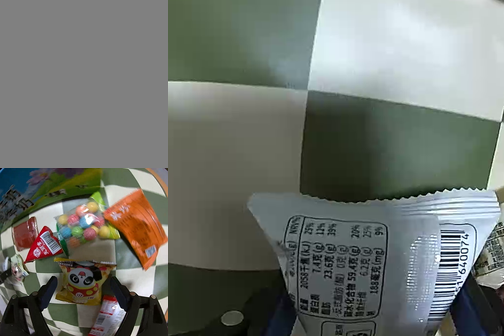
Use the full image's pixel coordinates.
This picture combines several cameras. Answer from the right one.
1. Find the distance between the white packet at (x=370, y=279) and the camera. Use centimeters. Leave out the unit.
8.4
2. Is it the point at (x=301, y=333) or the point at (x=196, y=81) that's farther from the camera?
point at (x=196, y=81)
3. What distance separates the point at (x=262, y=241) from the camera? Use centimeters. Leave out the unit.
12.3
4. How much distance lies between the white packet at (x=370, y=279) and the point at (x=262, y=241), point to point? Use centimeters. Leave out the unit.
5.7
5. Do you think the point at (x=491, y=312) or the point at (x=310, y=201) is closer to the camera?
point at (x=491, y=312)
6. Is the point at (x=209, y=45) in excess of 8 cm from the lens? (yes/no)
yes
